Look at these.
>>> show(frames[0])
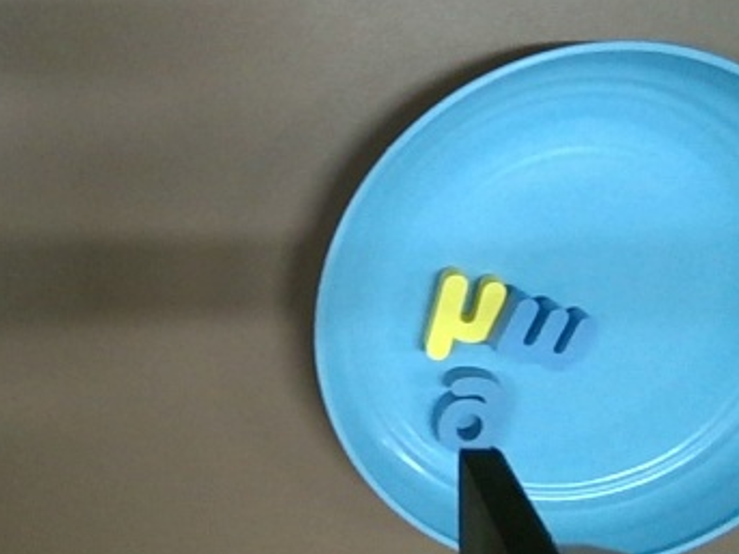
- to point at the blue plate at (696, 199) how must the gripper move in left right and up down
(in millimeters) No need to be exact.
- Just 166 mm right and 29 mm up.
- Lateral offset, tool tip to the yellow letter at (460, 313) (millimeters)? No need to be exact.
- About 81 mm right, I think.
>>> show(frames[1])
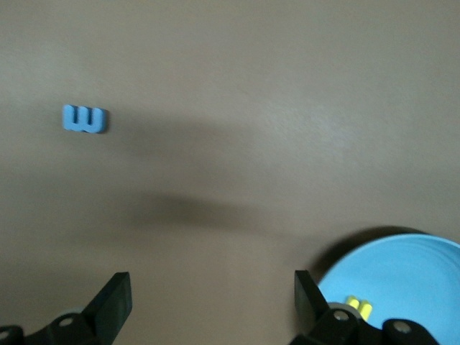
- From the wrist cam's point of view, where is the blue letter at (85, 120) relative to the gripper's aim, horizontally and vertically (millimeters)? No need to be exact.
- Roughly 126 mm left and 98 mm up.
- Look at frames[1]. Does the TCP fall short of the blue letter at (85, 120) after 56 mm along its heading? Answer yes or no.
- Yes.
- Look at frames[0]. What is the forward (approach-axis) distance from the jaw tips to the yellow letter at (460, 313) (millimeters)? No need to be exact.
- 138 mm in the pointing direction.
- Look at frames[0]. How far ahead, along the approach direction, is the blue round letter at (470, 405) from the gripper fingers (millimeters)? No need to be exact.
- About 139 mm.
